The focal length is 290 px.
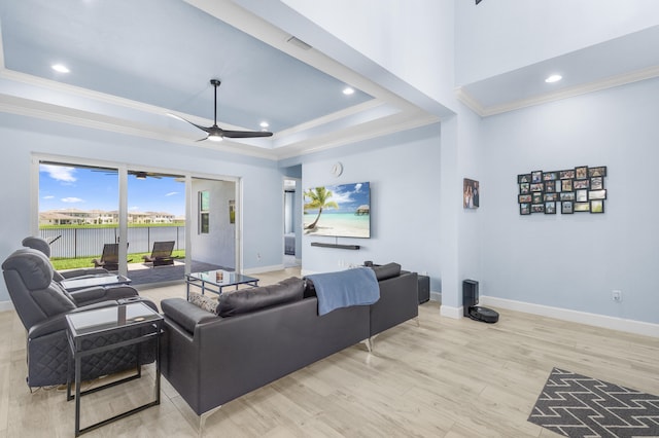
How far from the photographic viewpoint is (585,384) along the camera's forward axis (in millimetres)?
2379

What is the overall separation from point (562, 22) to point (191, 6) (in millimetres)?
3712

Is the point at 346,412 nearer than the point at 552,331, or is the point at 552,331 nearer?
the point at 346,412

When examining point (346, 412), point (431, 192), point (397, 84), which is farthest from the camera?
point (431, 192)

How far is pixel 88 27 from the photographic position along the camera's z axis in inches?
115

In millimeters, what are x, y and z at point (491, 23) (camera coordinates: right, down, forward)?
(1971, -2383, 3574)

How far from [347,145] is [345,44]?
3697mm

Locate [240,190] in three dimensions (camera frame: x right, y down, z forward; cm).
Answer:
(-211, -67, 696)

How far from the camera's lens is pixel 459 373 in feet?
8.38

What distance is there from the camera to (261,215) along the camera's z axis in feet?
23.9

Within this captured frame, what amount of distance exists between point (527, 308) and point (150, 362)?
4.65 metres

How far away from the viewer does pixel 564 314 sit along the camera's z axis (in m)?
3.87

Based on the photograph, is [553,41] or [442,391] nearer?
[442,391]

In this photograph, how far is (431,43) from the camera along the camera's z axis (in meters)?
3.45

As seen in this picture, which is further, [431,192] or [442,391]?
[431,192]

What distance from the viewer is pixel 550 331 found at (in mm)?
3498

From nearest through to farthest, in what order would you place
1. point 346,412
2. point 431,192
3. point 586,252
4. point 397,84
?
point 346,412 → point 397,84 → point 586,252 → point 431,192

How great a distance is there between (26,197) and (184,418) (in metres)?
4.62

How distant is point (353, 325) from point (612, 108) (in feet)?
13.3

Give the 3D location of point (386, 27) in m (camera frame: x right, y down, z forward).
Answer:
(0.54, -1.83, 2.80)

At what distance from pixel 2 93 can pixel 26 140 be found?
74 cm

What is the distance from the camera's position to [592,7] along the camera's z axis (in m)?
2.92

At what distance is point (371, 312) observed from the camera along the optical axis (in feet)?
9.67
